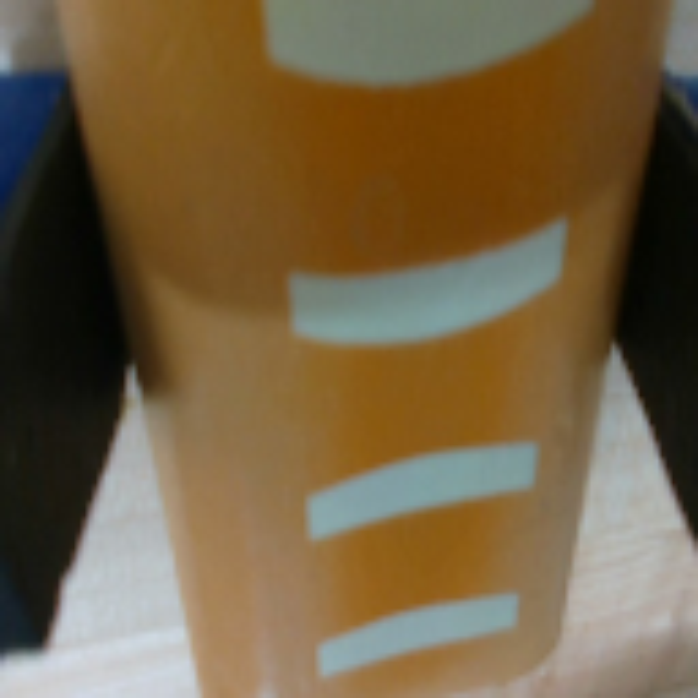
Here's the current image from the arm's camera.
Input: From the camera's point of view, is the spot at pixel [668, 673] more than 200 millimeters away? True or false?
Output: false
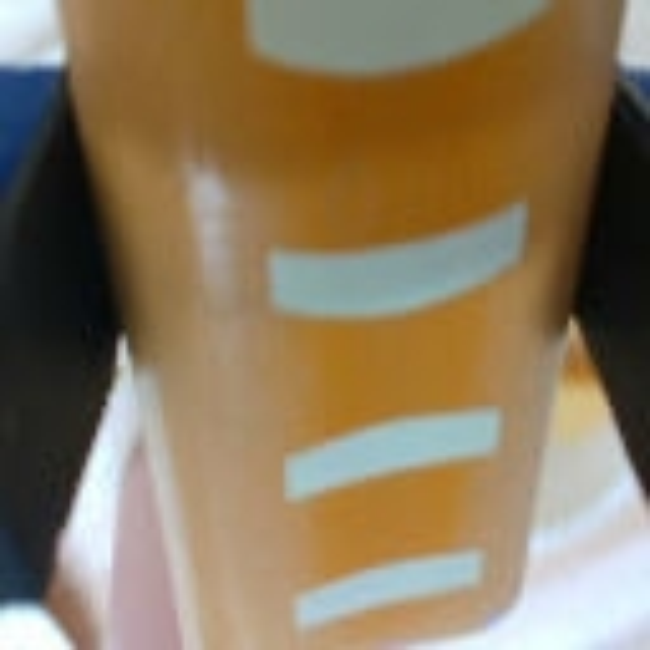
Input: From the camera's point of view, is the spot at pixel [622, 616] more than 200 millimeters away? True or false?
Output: true
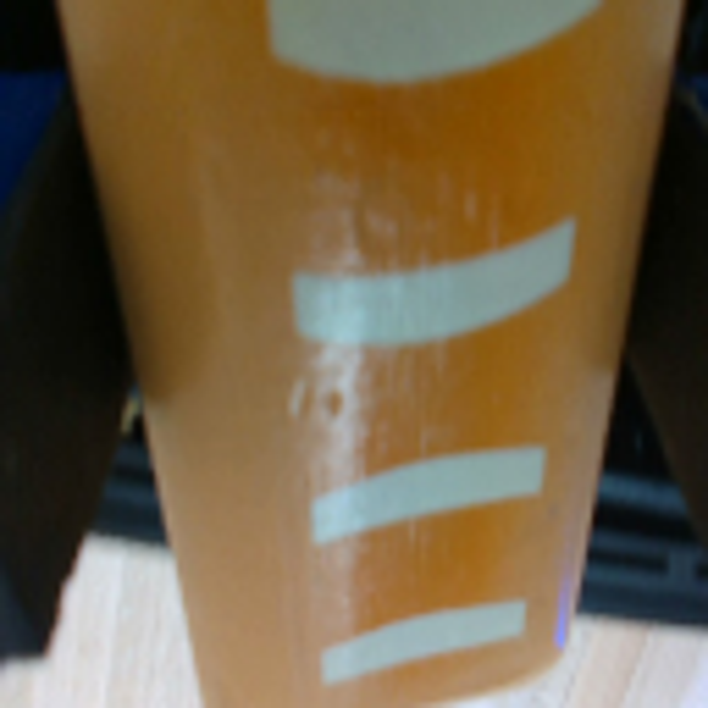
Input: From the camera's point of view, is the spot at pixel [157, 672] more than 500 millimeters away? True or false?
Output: false
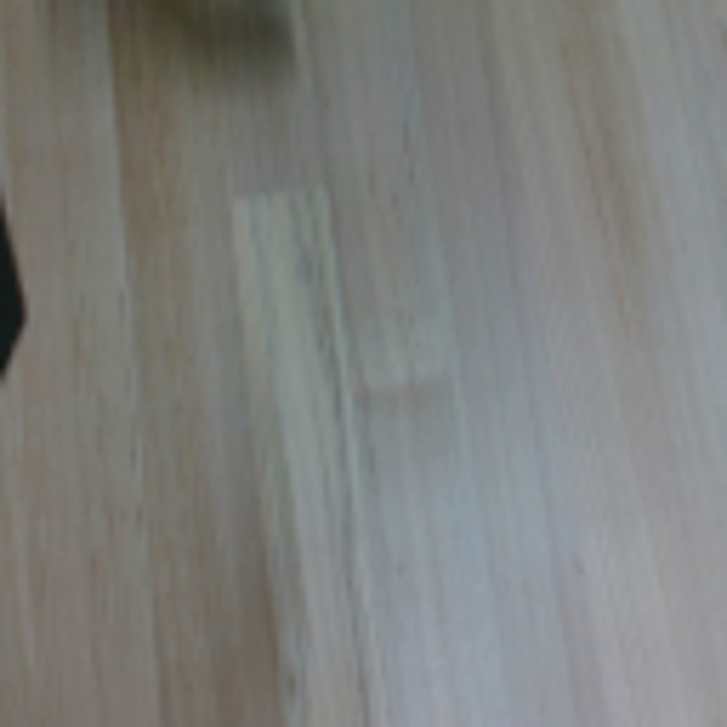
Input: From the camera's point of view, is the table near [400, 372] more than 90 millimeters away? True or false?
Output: true
